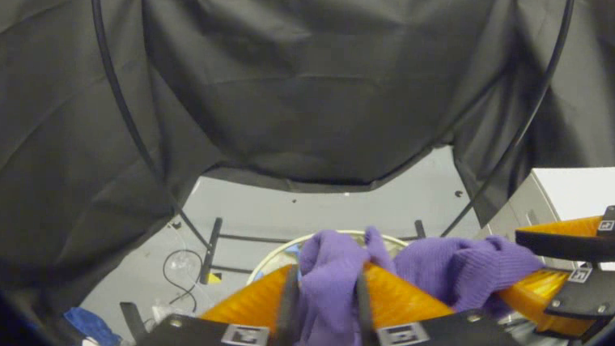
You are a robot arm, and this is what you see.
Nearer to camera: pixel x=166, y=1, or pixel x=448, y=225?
Pixel x=166, y=1 is in front.
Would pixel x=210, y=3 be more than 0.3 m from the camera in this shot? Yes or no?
Yes.
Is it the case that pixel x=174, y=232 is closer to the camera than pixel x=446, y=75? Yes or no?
No.
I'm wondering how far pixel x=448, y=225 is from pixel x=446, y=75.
It comes to 0.888 m.
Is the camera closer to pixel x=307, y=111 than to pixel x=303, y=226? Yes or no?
Yes.
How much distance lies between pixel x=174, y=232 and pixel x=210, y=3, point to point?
About 1.202 m.
